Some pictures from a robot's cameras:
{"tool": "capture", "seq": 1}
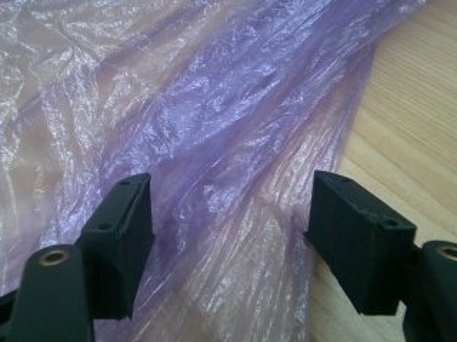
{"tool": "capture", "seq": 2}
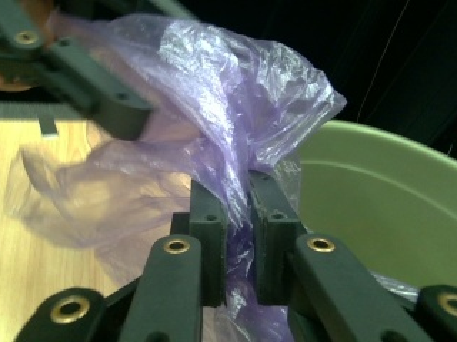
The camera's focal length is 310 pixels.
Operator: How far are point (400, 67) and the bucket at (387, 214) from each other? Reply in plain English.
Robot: Close to 52.0 in.
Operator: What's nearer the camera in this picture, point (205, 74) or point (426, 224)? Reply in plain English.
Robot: It's point (205, 74).
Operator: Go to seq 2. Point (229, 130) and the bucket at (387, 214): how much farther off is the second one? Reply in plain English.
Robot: It's 5.7 in deeper.
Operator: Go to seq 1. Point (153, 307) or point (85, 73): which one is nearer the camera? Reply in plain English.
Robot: It's point (153, 307).
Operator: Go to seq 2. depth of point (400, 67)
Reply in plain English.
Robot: Roughly 52.6 in from the viewpoint.
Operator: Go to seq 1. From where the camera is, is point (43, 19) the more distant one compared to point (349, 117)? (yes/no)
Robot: Yes.
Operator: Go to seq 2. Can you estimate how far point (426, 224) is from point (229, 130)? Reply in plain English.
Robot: About 7.9 in, straight-line.
